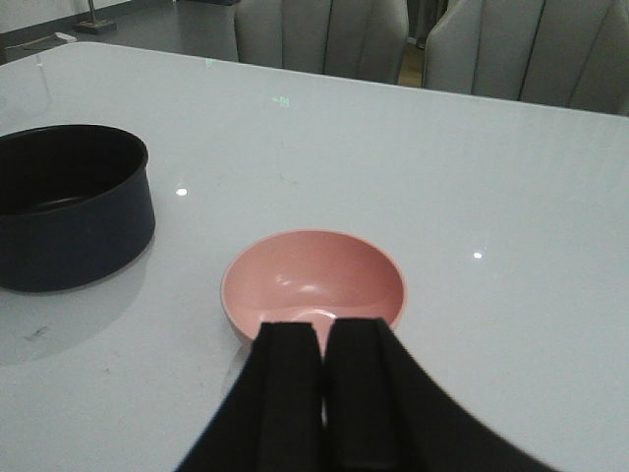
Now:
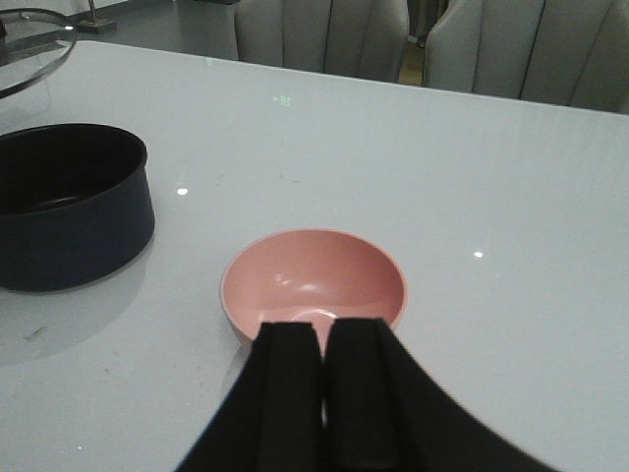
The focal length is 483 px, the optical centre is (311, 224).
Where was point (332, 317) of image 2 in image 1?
[332, 317]
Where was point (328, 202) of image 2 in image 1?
[328, 202]
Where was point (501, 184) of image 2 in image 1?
[501, 185]
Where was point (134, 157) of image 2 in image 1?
[134, 158]
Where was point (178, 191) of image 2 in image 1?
[177, 191]
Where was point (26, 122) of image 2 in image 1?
[25, 123]
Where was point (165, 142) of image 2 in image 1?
[165, 142]
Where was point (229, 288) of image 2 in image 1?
[229, 289]
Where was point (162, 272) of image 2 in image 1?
[162, 273]
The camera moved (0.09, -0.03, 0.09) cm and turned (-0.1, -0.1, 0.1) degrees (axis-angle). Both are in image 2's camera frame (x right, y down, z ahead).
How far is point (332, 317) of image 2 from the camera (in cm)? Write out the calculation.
Match in image 1: (332, 317)
Lens distortion: small
Corrected for the turn = (332, 317) rotated by (0.1, 0.1, -0.1) degrees = (333, 316)
Shift in x = 333 − 332 = 1 px, too small to triangulate
Depth ≈ 38.8 cm
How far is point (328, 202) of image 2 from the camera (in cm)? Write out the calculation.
Match in image 1: (328, 202)
Lens distortion: small
Corrected for the turn = (328, 202) rotated by (0.1, 0.1, -0.1) degrees = (329, 201)
Shift in x = 329 − 328 = 1 px, too small to triangulate
Depth ≈ 54.5 cm
